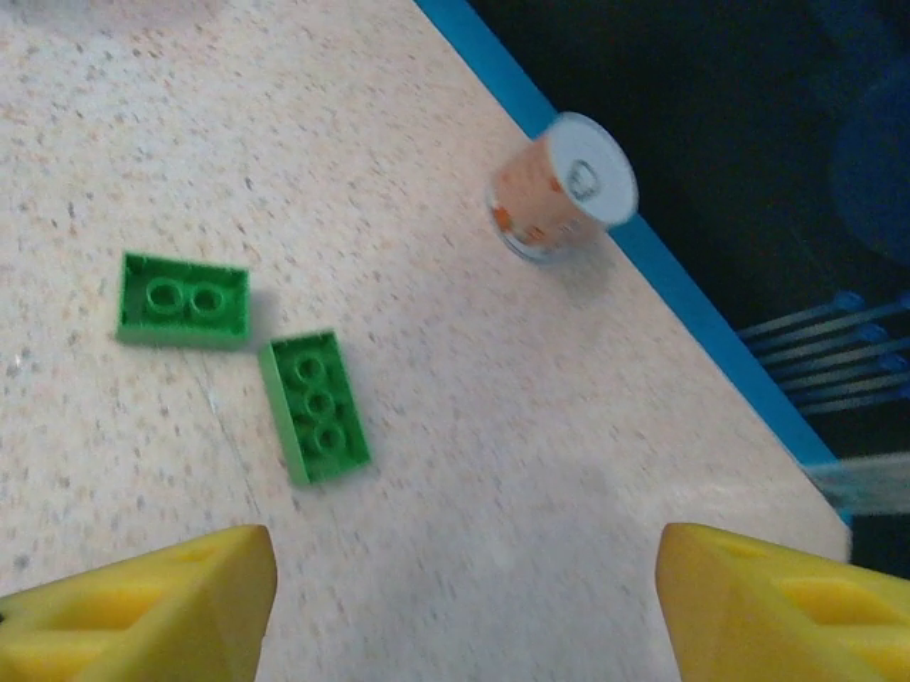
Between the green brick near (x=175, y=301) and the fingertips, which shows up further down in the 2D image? the fingertips
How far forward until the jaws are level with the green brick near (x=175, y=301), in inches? 5.7
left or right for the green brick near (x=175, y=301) left
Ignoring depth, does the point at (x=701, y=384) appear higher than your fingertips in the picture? yes
